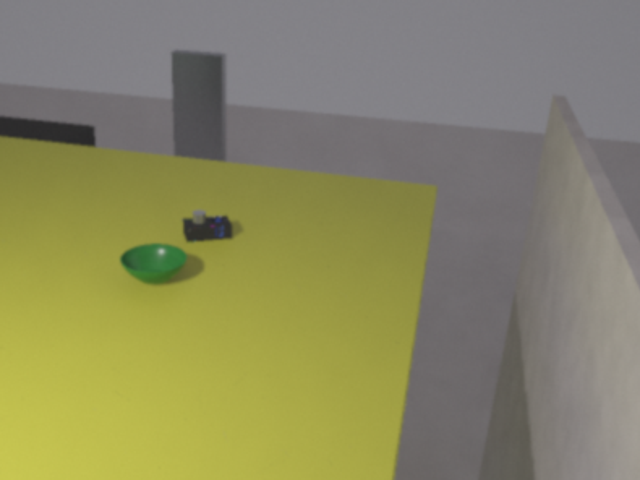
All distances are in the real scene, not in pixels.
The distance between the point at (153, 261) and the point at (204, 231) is 0.117 metres.
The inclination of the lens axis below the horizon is 24°.
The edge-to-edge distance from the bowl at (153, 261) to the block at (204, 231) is 0.079 metres.
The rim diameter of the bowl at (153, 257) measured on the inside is 0.086 metres.
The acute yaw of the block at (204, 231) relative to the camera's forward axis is 70°.
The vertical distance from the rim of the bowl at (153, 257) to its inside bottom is 0.029 metres.
